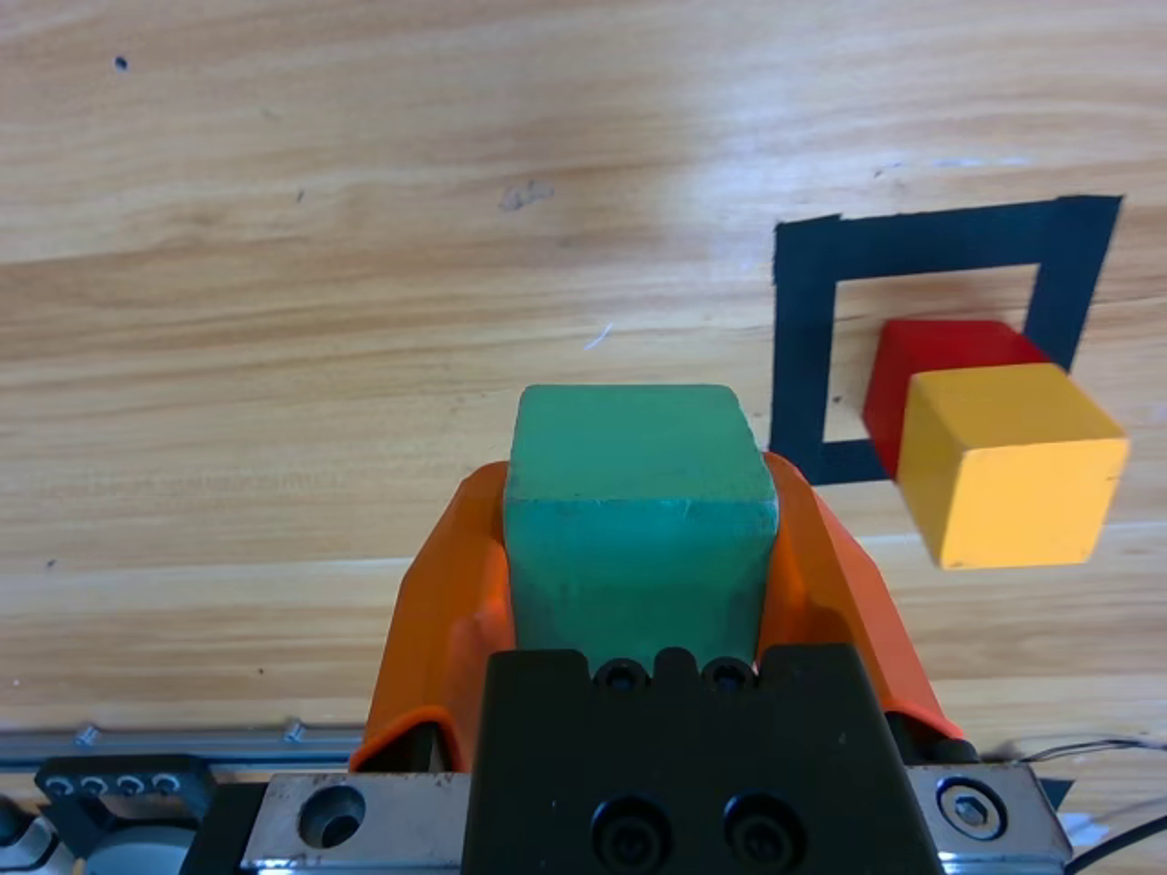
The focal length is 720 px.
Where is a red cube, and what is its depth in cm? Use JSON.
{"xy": [914, 345], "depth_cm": 22.1}
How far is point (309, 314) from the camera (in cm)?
24.7
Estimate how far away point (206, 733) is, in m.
0.382
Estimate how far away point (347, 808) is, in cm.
7.6
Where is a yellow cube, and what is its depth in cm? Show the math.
Location: (1011, 456)
Edges: (897, 470), (1123, 460)
Size in pixels = sqrt((1123 - 897)**2 + (470 - 460)**2) = 226 px
Actual size ~ 5.7 cm
Depth = focal length * actual size / size in pixels = 720 * 5.7 / 226 = 18.2 cm
